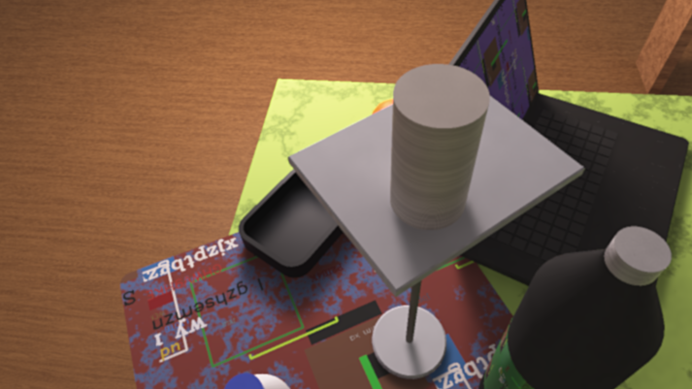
Give the depth of the tray at pixel [289, 228] relative to the camera. Reply in plain English.
67.3 centimetres, roughly.
From the camera's point of view, is the cylinder at pixel [435, 143] or the surface at [256, 6] farther away? Reply in plain English.
The surface at [256, 6] is the farther one.
Need the closer of the surface at [64, 340] and the bottle at pixel [577, 334] to the camera. Reply in plain English.
The bottle at pixel [577, 334] is closer to the camera.
From the bottle at pixel [577, 334], how far is the tray at pixel [289, 228]? Reply in plain English.
approx 42.3 centimetres
Okay, how far behind the surface at [497, 177] does the surface at [268, 223] sit? Reply in plain English.
It's 36.8 centimetres farther away.
From this vantage point, how far off is the surface at [404, 267]? Reply in plain English.
About 27.6 centimetres from the camera.
